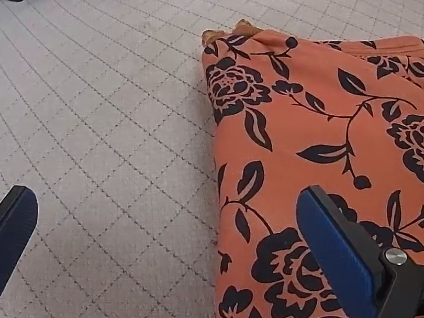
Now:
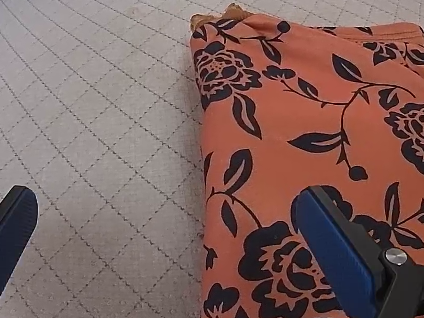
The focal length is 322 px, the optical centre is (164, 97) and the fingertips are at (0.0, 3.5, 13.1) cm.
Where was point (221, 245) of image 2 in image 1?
[235, 250]
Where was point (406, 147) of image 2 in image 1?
[408, 157]
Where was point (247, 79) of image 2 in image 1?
[258, 94]
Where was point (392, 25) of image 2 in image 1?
[395, 38]
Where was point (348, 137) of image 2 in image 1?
[353, 148]
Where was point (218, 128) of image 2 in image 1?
[231, 141]
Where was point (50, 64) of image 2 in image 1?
[64, 77]
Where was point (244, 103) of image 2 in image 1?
[256, 118]
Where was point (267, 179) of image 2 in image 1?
[278, 189]
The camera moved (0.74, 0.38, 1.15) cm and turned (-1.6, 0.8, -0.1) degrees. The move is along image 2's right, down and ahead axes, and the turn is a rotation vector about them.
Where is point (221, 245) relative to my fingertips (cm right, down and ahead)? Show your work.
Same point in image 1: (235, 250)
Lens distortion: too large to triangulate
Estimated depth ~ 15.0 cm
Right of the camera ~ 2.9 cm
Down from the camera ~ 7.5 cm
From the fingertips = (right, down, depth) - fingertips = (2.9, 7.5, 15.0) - (0.0, 3.5, 13.1) = (2.9, 4.0, 1.9) cm
Would the fingertips close on that exact spot? no
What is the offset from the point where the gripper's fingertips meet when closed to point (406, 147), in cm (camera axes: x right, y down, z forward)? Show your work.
Same point in image 1: (408, 157)
Lens distortion: too large to triangulate
Estimated depth ~ 15.2 cm
Right of the camera ~ 14.7 cm
Down from the camera ~ 3.0 cm
From the fingertips = (right, down, depth) - fingertips = (14.7, 3.0, 15.2) - (0.0, 3.5, 13.1) = (14.7, -0.5, 2.1) cm
Would the fingertips close on that exact spot? no
